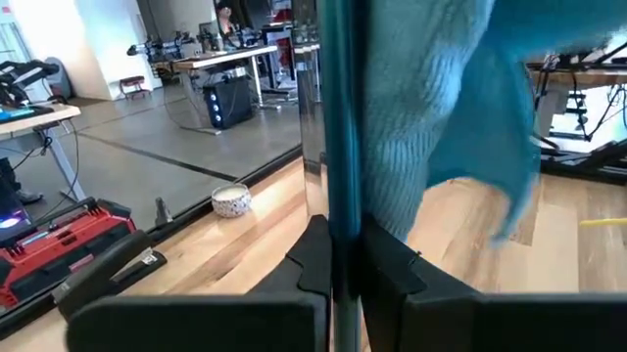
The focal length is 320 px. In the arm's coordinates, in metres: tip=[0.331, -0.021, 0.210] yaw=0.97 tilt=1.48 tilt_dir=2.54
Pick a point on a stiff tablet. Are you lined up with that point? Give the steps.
Stiff tablet: pixel (340, 117)
Going straight down, the gripper lands at: (345, 234)
Gap right in the picture ≈ -0.002 m
Gap up in the picture ≈ -0.010 m, ignoring height (the point only appears above the landing spot because of the viewpoint)
Picture right, in the arm's axes = (cos(yaw), sin(yaw)) = (cos(0.97), sin(0.97)) = (0.565, 0.825)
Picture up, in the arm's axes = (-sin(yaw), cos(yaw)) = (-0.825, 0.565)
Move = gap right · picture right + gap up · picture up = -0.002 · (0.565, 0.825) + (-0.010) · (-0.825, 0.565) = (0.007, -0.007) m
Target = tip + move = (0.331, -0.021) + (0.007, -0.007) = (0.338, -0.028) m
Length of the move = √(0.007² + (-0.007)²) = 0.010 m
Lined up (within 0.02 m)? 0.010 < 0.02, so yes
